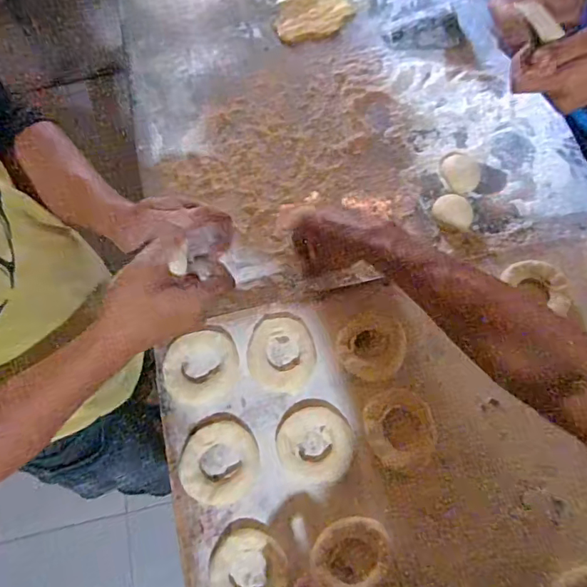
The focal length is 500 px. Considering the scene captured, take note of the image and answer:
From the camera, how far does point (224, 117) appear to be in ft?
2.559

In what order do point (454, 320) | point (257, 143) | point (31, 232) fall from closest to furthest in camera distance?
point (454, 320), point (31, 232), point (257, 143)

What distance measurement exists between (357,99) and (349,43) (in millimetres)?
119

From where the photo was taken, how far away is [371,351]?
534 millimetres

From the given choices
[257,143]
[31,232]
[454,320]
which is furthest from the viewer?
[257,143]

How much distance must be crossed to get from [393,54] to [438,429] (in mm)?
607

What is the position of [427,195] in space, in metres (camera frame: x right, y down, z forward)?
(0.193, -0.140, 0.717)

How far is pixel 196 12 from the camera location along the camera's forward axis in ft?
2.816

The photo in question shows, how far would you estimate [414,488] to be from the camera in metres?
0.498

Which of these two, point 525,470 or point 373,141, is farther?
point 373,141

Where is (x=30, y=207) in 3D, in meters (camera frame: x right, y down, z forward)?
(-0.280, -0.091, 0.531)

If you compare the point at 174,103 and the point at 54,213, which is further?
the point at 174,103

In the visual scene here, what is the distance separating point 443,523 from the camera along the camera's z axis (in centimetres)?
48.9

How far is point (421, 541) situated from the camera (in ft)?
1.569

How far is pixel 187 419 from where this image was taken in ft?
1.726

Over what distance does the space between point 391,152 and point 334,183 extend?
10.1 centimetres

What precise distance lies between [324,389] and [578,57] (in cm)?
41.8

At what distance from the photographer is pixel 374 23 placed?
0.847 meters

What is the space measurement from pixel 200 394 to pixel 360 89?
540 millimetres

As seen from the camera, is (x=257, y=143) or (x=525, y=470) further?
(x=257, y=143)

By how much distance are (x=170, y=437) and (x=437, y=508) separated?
11.12 inches

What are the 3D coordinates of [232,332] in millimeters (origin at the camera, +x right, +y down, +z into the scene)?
(-69, 43, 556)

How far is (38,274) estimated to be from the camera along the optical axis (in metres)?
0.517
